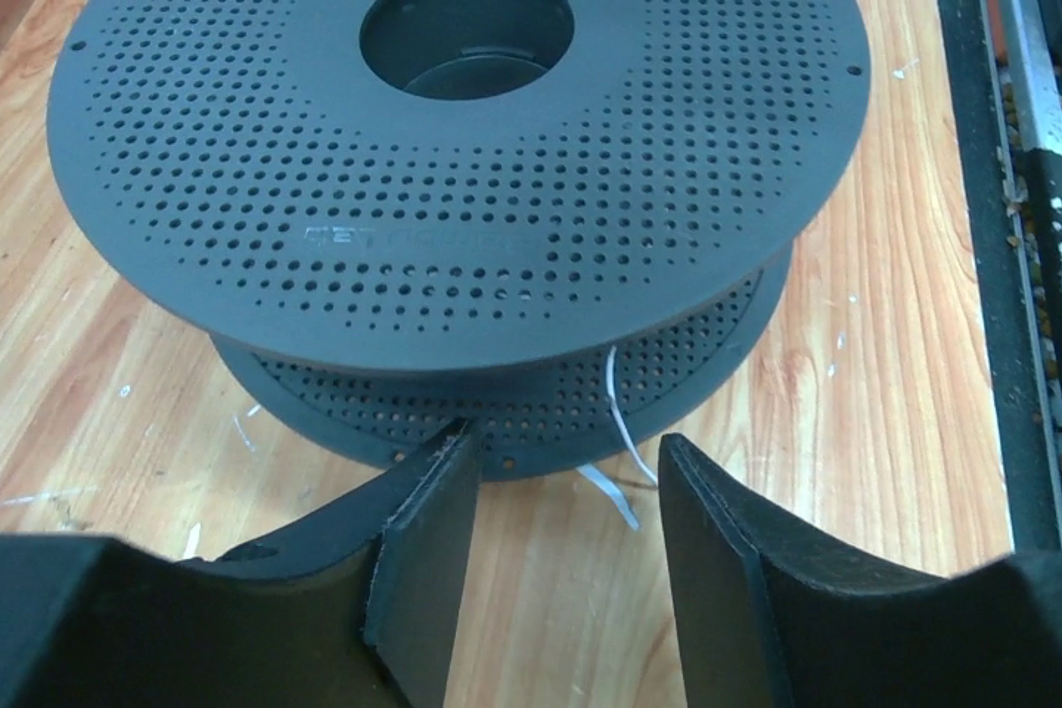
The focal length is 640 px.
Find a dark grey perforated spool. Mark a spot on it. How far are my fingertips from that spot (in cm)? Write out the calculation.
Where the fingertips would meet: pixel (570, 440), depth ~ 14.9 cm
Dark grey perforated spool: pixel (381, 229), depth ~ 13.0 cm
Ahead = object depth - fingertip depth = 13.0 - 14.9 = -1.9 cm
Right of the fingertips ~ -3.8 cm
Down from the fingertips ~ -4.5 cm
Straight-line distance = sqrt(ahead**2 + right**2 + down**2) = sqrt((-1.9)**2 + (-3.8)**2 + (-4.5)**2) = 6.2 cm
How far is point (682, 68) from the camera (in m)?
0.149
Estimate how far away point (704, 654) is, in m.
0.094
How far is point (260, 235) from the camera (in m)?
0.129
